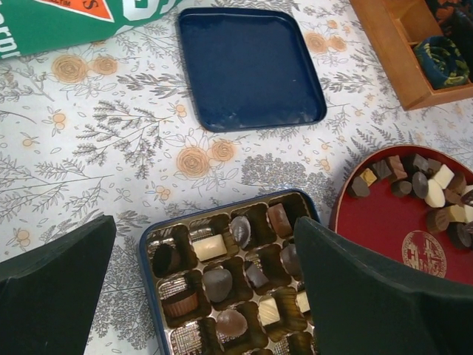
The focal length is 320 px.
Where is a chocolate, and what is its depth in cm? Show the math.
Location: (217, 277)
Edges: (215, 270), (222, 300)
Apparent span = sqrt((222 - 215)^2 + (300 - 270)^2) = 31 px
Real span: about 3.0 cm
Depth = focal length * real span / apparent span = 320 * 3.0 / 31 = 31.0 cm
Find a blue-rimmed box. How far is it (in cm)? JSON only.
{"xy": [169, 233], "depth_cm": 30.9}
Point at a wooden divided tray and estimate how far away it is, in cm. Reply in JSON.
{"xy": [409, 27], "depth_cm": 51.9}
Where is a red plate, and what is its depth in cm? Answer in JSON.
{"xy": [378, 221], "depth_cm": 41.1}
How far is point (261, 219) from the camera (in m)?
0.336
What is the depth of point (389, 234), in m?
0.409
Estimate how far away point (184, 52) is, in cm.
41.4
